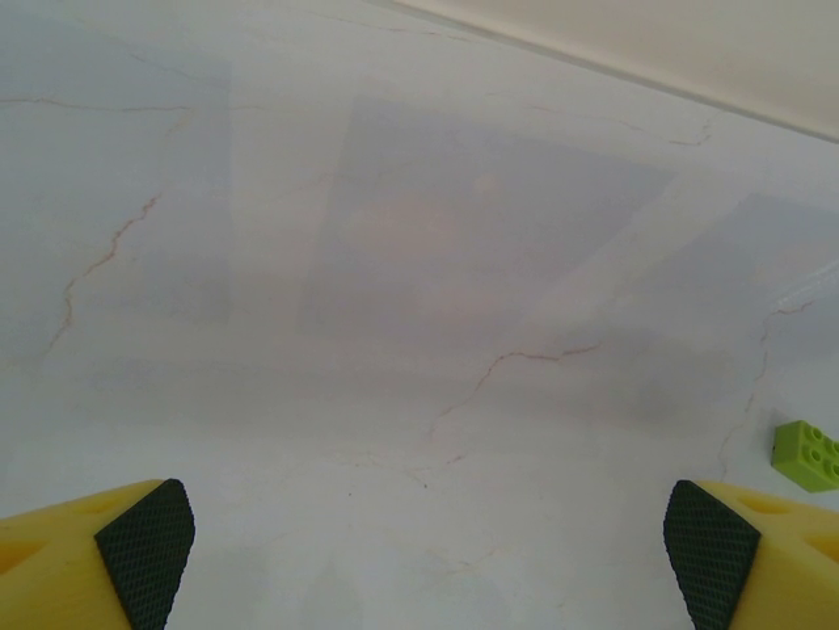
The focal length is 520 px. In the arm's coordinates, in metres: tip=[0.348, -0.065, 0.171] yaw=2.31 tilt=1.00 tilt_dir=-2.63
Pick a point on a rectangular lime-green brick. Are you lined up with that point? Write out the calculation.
Rectangular lime-green brick: at (805, 456)
Where the gripper would land if lowered straight down: (311, 563)
Gap right in the image ≈ 0.294 m
Gap up in the image ≈ 0.061 m
Image right, in the arm's axes = (cos(yaw), sin(yaw)) = (cos(2.31), sin(2.31)) = (-0.674, 0.739)
Image up, in the arm's axes = (-sin(yaw), cos(yaw)) = (-0.739, -0.674)
Move = gap right × image right + gap up × image up = 0.294 × (-0.674, 0.739) + 0.061 × (-0.739, -0.674) = (-0.243, 0.176) m
Goal = tip + move = (0.348, -0.065) + (-0.243, 0.176) = (0.105, 0.111) m
Length of the move = √((-0.243)² + 0.176²) = 0.300 m
Lined up (within 0.02 m)? 0.300 ≥ 0.02, so no
